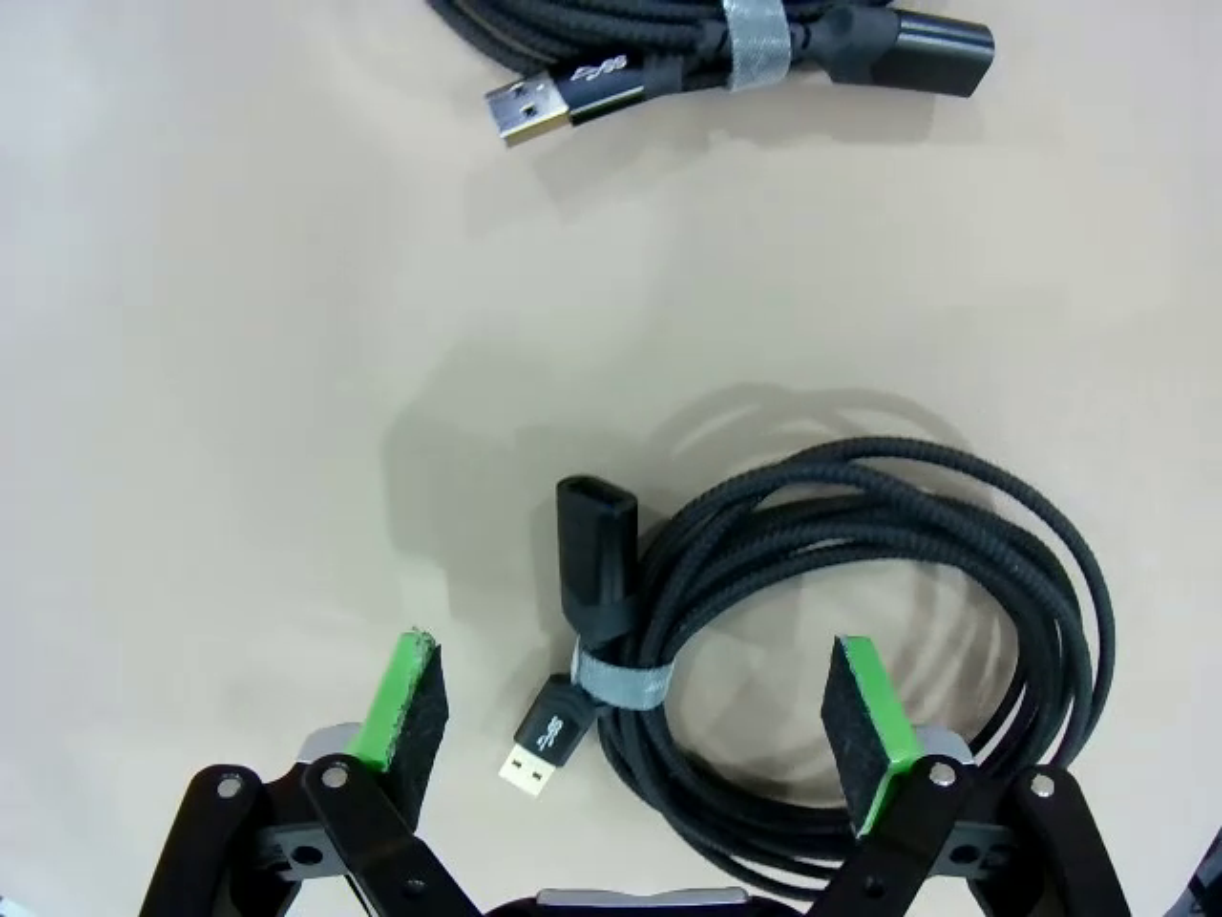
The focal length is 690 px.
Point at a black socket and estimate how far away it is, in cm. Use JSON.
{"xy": [592, 535], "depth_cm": 13.3}
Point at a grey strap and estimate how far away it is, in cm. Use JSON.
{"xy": [621, 681], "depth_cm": 14.7}
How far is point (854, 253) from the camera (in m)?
0.131
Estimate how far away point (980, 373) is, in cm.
13.7
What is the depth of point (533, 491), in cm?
15.2
